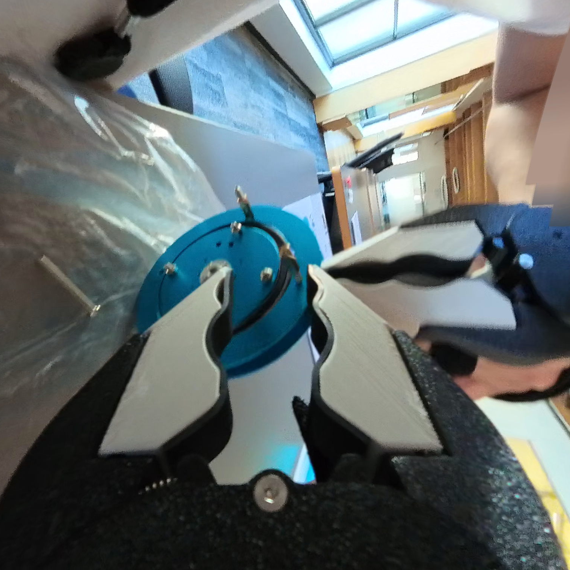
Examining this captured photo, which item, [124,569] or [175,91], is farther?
[175,91]

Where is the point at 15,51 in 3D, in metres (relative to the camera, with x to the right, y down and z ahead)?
(-0.128, -0.110, 0.144)

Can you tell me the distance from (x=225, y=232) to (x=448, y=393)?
16.0 cm

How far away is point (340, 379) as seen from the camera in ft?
0.252

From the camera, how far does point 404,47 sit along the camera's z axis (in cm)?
395.2

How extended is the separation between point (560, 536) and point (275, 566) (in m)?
5.977

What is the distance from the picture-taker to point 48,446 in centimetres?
5.9

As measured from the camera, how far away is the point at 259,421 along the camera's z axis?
32.7cm

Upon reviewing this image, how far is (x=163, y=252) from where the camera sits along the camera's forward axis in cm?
22.3

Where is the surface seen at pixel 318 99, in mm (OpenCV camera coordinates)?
(476, -2681, 4597)

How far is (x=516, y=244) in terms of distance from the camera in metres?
0.156

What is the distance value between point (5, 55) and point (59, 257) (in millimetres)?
95

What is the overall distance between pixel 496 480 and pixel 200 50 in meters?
2.276

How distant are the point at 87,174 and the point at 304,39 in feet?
12.445

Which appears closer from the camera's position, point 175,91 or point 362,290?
point 362,290

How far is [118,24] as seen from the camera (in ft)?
0.507

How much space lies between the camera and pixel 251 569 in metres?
0.041

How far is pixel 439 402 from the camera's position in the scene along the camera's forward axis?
7.2 cm

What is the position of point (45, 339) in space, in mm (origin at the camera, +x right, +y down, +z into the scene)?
(-116, 27, 141)

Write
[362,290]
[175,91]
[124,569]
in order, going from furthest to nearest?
[175,91], [362,290], [124,569]

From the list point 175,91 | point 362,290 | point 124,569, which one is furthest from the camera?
point 175,91

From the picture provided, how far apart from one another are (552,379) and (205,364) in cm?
19.4
